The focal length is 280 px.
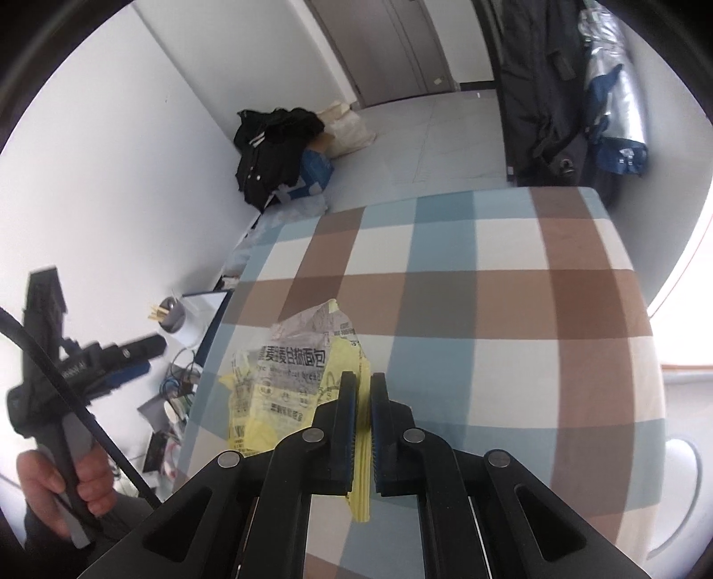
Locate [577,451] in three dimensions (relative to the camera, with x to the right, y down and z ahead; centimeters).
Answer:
(13.4, 9.0, 11.5)

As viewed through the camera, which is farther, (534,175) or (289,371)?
(534,175)

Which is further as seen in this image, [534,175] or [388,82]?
[388,82]

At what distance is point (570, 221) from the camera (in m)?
0.196

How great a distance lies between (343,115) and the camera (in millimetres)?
1267

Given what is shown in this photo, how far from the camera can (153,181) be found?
721 millimetres

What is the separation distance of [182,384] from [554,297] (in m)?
0.961

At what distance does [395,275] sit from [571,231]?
0.175 metres

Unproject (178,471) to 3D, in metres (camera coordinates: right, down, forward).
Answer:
(-0.210, 0.184, 0.216)

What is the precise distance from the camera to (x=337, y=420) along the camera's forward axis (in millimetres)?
86

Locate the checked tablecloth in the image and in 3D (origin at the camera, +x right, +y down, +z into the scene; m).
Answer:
[490,285], at (0.101, -0.018, 0.203)

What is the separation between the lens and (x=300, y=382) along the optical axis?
15.1 cm

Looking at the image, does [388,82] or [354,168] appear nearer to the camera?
[354,168]

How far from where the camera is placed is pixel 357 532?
0.143 m

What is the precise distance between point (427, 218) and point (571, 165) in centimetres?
20.8

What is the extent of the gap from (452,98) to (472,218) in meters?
1.999

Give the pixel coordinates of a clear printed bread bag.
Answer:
(303, 348)

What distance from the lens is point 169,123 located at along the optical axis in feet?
2.293

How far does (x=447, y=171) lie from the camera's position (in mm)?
1003
